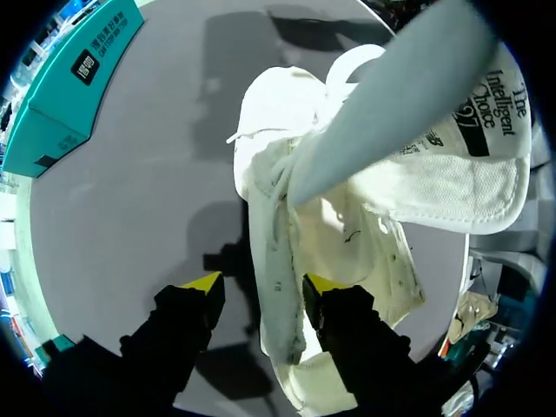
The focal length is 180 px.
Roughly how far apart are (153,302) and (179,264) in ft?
0.213

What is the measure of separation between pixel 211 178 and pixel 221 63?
0.520 ft

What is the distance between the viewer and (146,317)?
15.1 cm

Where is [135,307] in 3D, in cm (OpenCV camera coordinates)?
(-16.5, 12.0, 15.1)

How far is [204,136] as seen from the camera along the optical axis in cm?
17.0

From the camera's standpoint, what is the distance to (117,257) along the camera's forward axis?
0.153 m

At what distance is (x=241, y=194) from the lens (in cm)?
16.8

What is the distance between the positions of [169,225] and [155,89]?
182 mm

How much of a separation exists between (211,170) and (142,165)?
0.279 ft

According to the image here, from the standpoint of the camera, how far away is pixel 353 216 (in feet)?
0.546

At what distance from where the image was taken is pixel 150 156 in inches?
6.46

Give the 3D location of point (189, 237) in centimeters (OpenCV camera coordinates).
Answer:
(-7.9, 2.8, 16.3)

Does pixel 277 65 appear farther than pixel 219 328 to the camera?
Yes

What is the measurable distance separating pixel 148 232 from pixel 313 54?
12.05 inches

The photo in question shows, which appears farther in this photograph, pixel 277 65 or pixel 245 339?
pixel 277 65

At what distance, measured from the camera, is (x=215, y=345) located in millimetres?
156

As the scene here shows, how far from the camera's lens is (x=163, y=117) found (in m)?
0.168

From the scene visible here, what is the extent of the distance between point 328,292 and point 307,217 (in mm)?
91

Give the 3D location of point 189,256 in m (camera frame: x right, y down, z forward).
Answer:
(-0.080, 0.047, 0.161)

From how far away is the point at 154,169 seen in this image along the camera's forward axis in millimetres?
164
